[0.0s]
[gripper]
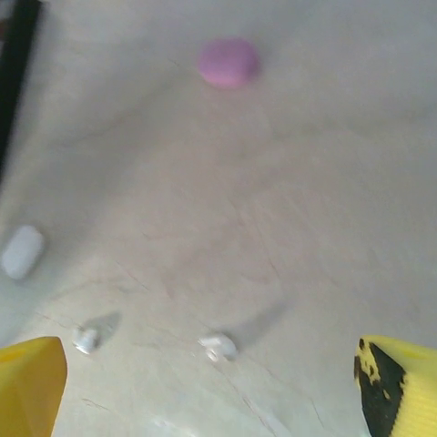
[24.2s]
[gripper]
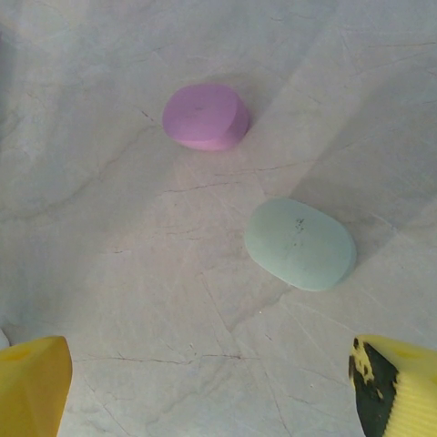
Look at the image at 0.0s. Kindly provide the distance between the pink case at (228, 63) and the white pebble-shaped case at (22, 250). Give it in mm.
Approximately 300 millimetres.
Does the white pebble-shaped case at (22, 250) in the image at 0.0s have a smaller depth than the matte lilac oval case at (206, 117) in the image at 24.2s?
Nope.
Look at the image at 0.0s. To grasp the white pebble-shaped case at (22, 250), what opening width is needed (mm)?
Approximately 61 millimetres.
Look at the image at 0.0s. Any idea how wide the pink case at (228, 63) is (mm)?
Approximately 60 millimetres.
